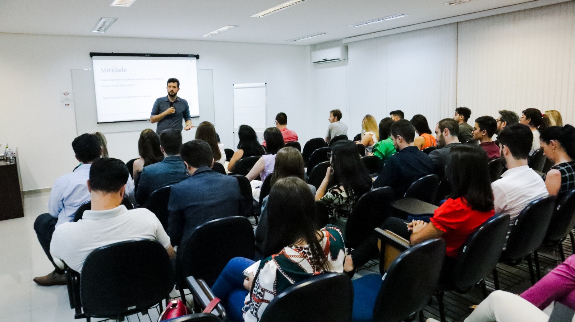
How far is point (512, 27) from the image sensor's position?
6.30 m

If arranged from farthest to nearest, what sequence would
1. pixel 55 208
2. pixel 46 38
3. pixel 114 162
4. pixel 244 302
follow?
pixel 46 38 → pixel 55 208 → pixel 114 162 → pixel 244 302

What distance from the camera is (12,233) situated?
4840 millimetres

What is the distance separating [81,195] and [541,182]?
3.36 m

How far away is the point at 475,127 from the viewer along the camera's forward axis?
16.1 ft

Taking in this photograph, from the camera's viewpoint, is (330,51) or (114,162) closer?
(114,162)

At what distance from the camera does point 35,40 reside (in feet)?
22.9

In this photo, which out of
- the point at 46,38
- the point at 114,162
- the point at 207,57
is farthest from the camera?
the point at 207,57

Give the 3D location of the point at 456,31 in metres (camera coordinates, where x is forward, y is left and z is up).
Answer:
(7.12, -3.24, 2.48)

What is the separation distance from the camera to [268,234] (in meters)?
1.58

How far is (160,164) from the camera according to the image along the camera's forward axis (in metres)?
3.38

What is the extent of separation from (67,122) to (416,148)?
6.93 meters

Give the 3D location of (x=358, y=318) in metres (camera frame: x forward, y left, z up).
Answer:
(1.81, -0.35, -0.77)

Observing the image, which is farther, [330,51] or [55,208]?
[330,51]

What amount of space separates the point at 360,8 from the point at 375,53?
306 cm

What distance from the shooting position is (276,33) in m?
8.09

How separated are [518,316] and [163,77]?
8138mm

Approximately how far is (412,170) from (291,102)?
24.5 ft

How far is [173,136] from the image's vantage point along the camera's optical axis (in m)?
3.39

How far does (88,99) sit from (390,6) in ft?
20.0

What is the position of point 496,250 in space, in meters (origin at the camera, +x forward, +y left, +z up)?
(2.24, -1.26, -0.54)

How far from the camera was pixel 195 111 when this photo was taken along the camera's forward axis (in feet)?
29.1
